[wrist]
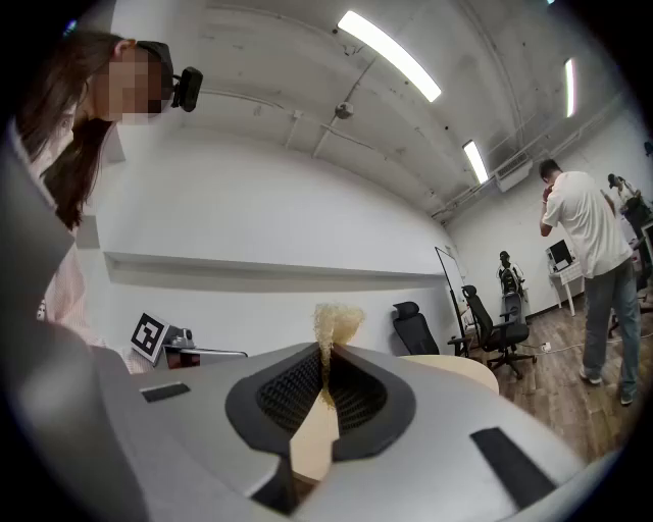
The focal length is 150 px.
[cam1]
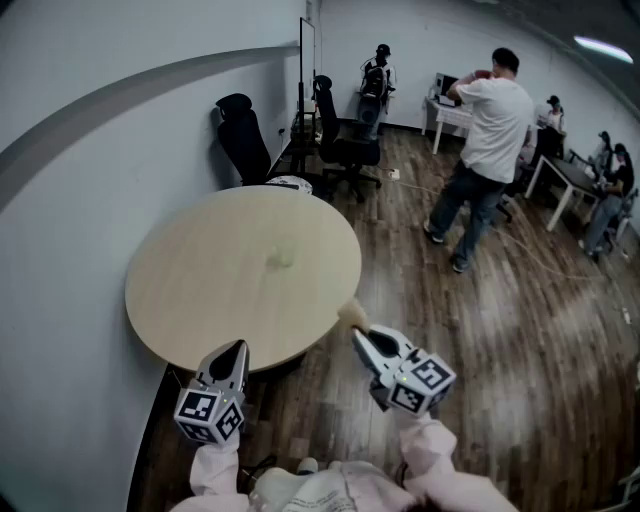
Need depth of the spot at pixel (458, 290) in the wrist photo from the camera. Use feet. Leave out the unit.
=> 5.4
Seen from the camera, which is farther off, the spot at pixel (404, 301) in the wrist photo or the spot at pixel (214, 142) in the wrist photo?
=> spot at pixel (404, 301) in the wrist photo
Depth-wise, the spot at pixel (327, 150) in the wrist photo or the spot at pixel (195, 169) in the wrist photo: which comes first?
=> spot at pixel (195, 169) in the wrist photo
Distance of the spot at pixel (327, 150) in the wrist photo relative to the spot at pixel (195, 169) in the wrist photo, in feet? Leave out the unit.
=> 5.0
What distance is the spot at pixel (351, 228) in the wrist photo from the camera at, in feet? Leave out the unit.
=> 4.9
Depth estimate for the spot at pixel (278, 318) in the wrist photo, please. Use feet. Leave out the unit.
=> 3.1
